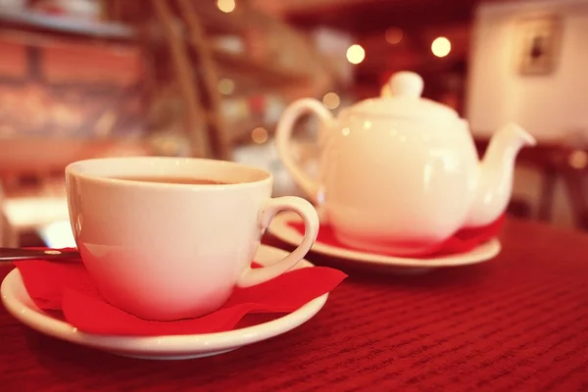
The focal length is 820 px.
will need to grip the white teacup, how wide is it 8.4 cm.
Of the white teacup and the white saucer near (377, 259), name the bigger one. The white saucer.
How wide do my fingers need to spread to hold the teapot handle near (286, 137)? 4.2 cm.
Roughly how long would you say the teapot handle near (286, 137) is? 7.6 cm.
